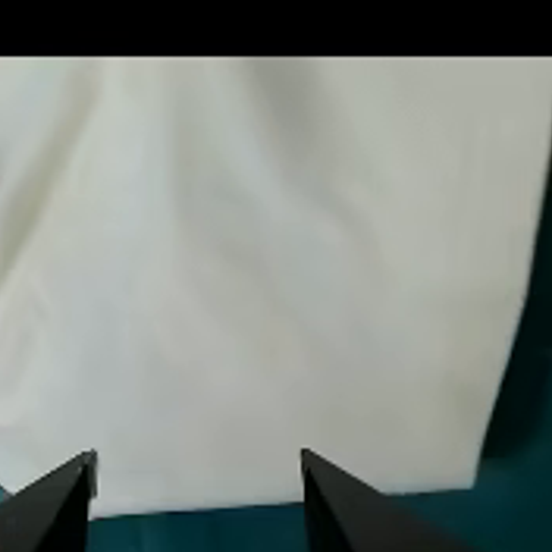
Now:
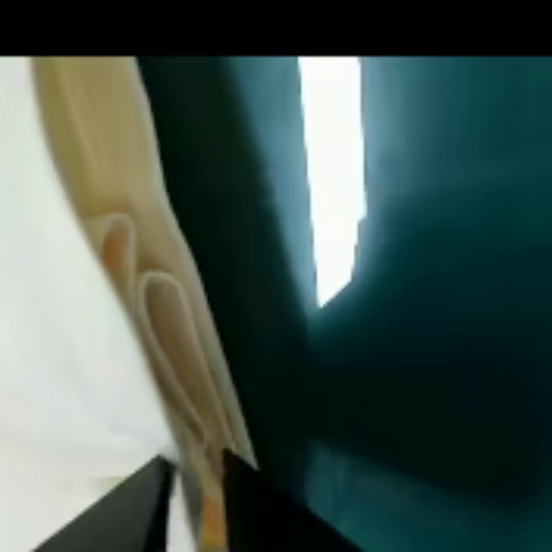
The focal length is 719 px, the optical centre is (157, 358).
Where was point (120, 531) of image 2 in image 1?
on the gripper
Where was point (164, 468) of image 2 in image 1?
on the gripper
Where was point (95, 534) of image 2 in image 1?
on the gripper
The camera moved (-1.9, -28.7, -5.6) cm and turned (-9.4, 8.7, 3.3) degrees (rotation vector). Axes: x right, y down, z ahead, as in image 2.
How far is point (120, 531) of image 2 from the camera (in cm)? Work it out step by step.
Same point in image 1: it moves with the camera, so can't triangulate
Depth ≈ 12.2 cm
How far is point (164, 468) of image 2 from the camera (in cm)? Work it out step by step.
Same point in image 1: it moves with the camera, so can't triangulate
Depth ≈ 15.4 cm
